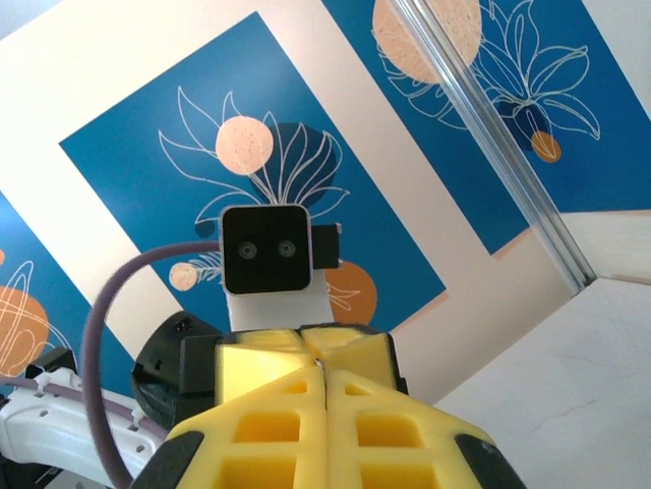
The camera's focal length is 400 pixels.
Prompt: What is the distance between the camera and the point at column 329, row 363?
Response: Approximately 4.0 inches.

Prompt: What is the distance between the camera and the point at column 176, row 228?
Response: Approximately 27.6 inches.

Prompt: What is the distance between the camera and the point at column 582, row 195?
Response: Approximately 25.9 inches.

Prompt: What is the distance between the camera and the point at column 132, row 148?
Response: Approximately 27.2 inches.

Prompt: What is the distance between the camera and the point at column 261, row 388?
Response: Approximately 3.1 inches.

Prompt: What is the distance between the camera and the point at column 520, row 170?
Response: Approximately 29.1 inches.

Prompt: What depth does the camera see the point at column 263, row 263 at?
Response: Approximately 7.3 inches.

